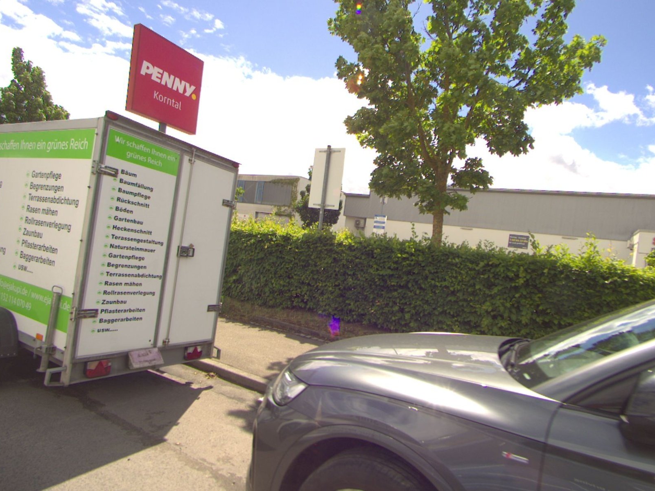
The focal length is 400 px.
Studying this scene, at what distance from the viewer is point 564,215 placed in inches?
1416

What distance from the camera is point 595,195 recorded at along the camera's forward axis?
34.7m

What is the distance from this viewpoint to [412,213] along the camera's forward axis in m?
43.3

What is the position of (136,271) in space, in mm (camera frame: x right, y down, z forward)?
(-1636, 217, 3454)

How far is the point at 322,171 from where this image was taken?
8430mm

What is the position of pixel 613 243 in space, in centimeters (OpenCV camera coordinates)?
(2411, -17, 3397)

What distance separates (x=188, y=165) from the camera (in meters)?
3.81

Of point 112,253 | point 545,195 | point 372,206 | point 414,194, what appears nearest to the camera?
point 112,253

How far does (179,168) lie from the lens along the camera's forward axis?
12.2 ft

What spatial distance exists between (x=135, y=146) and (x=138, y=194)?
38 cm

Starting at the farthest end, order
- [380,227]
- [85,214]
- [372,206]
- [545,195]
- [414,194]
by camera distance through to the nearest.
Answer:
1. [372,206]
2. [545,195]
3. [380,227]
4. [414,194]
5. [85,214]

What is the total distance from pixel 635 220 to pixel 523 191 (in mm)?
8851

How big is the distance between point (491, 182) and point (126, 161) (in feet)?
18.5

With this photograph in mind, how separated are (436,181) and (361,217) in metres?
39.2

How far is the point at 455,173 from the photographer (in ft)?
23.6

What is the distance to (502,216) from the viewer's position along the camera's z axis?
38.6 m

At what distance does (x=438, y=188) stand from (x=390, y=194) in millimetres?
1464

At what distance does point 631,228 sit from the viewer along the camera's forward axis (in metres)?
33.4

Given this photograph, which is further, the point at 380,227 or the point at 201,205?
the point at 380,227

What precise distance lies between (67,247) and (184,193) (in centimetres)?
107

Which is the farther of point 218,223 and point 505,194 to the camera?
point 505,194

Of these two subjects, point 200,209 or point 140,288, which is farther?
point 200,209

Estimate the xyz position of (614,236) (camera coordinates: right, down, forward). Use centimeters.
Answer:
(2414, -69, 3394)
